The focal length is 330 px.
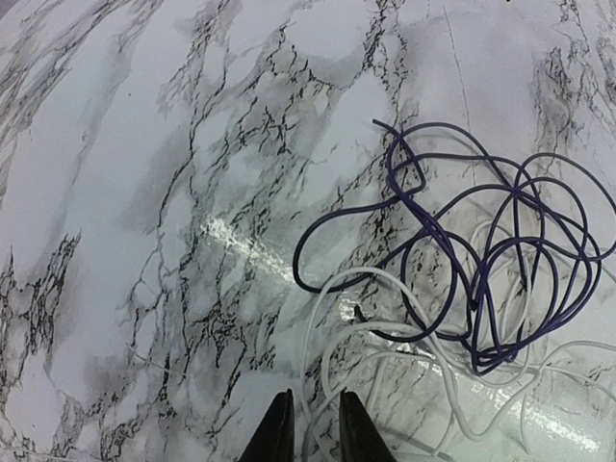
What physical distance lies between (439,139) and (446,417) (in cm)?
12.0

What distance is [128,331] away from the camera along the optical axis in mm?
120

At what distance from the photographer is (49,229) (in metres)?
0.130

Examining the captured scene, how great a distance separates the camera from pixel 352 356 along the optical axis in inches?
4.62

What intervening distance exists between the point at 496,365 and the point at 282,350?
88 mm

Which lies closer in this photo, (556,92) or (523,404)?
(523,404)

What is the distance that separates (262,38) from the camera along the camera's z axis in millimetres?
148

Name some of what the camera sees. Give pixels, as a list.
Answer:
- white cable (358, 270)
- dark cable (412, 203)

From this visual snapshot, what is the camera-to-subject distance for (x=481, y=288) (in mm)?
118

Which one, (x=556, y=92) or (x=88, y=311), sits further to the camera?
(x=556, y=92)

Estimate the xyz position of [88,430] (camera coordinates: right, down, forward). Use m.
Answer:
(-0.108, 0.092, 0.110)

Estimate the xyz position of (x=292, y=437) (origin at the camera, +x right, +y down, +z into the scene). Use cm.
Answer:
(-0.7, 5.9, 8.4)

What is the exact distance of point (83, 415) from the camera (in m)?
0.111

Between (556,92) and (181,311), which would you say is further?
(556,92)

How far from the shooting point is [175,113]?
14.0 cm

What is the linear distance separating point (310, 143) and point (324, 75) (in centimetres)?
3.9

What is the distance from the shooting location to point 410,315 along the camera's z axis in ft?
0.394

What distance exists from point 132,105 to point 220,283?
0.349 feet
